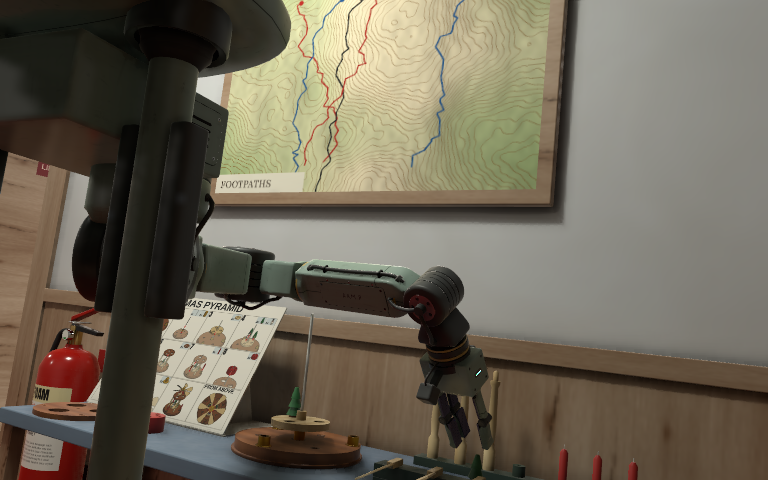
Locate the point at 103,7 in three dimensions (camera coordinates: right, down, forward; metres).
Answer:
(-0.245, -0.203, 0.544)

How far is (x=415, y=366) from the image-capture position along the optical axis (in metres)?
1.275

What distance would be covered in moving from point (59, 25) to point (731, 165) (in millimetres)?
1024

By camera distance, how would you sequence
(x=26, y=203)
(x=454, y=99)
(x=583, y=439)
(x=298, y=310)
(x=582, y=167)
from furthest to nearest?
(x=26, y=203), (x=298, y=310), (x=454, y=99), (x=582, y=167), (x=583, y=439)

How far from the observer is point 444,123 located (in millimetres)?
1320

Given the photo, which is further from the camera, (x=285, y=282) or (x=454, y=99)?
(x=454, y=99)

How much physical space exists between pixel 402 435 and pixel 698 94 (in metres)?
0.855

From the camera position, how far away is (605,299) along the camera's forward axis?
1.127m

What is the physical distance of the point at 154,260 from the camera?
0.522m

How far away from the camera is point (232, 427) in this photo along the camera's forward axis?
131.1cm

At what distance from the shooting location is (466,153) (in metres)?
1.283

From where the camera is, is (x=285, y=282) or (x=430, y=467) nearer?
(x=285, y=282)

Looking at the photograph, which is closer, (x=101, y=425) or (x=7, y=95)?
(x=101, y=425)

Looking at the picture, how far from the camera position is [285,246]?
1.502 m

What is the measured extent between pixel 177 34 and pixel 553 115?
84.0 cm

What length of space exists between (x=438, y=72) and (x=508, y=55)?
156mm

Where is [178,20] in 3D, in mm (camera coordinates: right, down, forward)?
(-175, -187, 531)

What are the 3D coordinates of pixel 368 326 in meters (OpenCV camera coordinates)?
(-0.033, 0.185, 1.331)

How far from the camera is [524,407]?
3.789ft

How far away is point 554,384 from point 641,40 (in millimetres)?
666

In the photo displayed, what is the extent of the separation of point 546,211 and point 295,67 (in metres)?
0.739

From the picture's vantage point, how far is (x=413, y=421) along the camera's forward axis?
1256mm

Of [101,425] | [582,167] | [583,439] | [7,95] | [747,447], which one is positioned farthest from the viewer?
[582,167]
